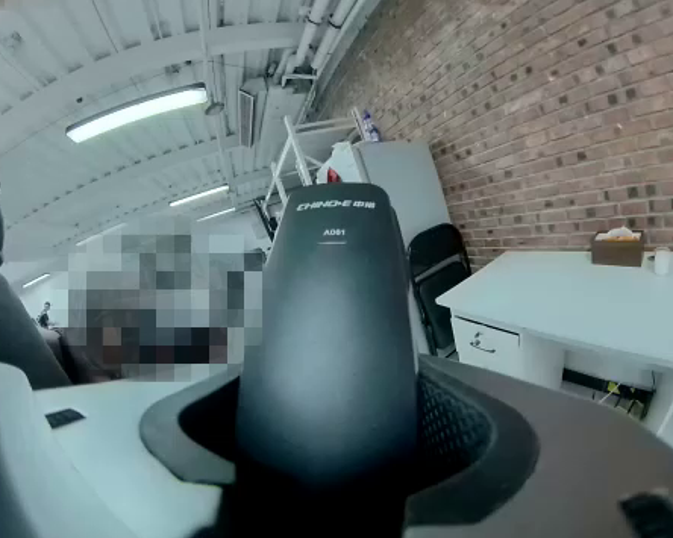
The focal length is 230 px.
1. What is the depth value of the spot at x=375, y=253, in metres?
Roughly 0.095 m from the viewpoint.
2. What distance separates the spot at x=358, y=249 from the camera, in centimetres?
Approximately 9.5 cm.
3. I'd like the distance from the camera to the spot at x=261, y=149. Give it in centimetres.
Depth: 321.6 cm.
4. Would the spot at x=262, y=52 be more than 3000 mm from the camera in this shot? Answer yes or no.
No.
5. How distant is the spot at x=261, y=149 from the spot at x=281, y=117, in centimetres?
It's about 95.7 cm.
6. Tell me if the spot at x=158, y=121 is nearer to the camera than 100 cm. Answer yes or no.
No.
